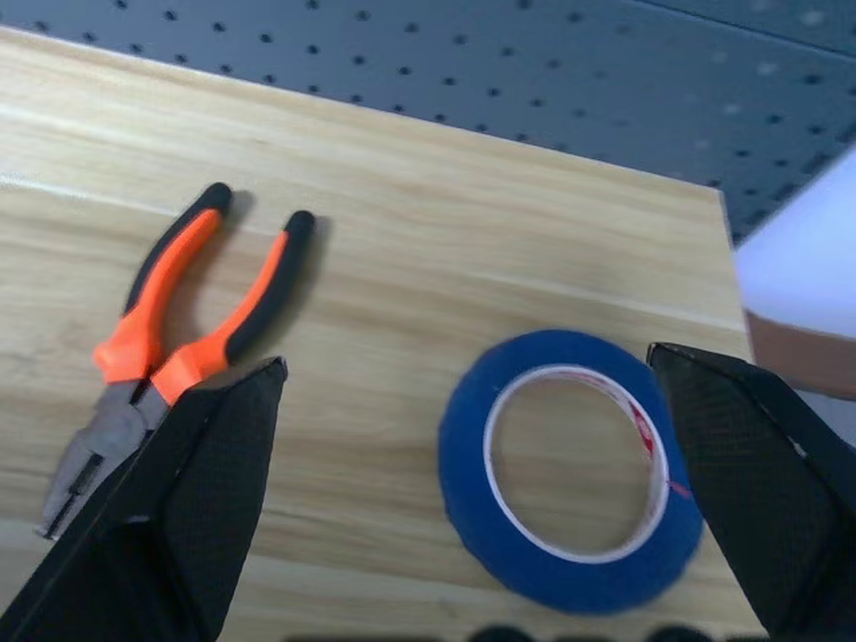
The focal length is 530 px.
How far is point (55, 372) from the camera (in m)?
0.195
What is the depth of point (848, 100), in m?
0.258
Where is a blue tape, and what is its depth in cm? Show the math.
Position in the image: (629, 575)
Edge pixels: (518, 337), (605, 613)
Span in the image = √((605 - 518)² + (613 - 337)²) = 289 px
Real span ≈ 10.5 cm
Distance = focal length · real span / span in the image = 530 · 10.5 / 289 = 19.3 cm
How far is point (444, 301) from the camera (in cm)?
23.9
